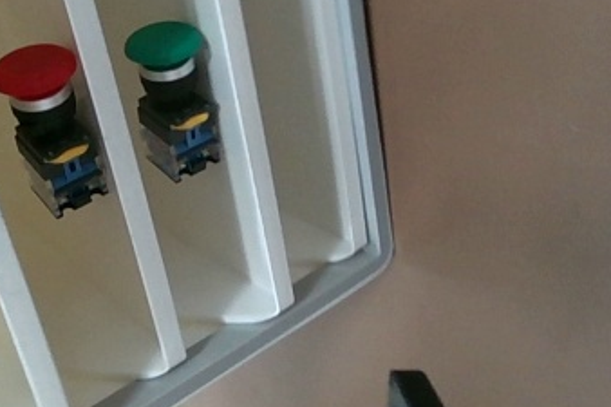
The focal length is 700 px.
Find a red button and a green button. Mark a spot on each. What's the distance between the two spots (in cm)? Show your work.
Red button: at (29, 73), depth ≈ 31.0 cm
Green button: at (158, 46), depth ≈ 34.4 cm
Gap across the image ≈ 5.6 cm
Depth gap = 34.4 − 31.0 = 3.4 cm
Distance = √(gap across the image² + depth gap²) = √(5.6² + 3.4²) = 6.6 cm
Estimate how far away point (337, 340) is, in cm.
51.8
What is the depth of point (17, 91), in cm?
30.5
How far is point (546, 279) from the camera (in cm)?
33.6
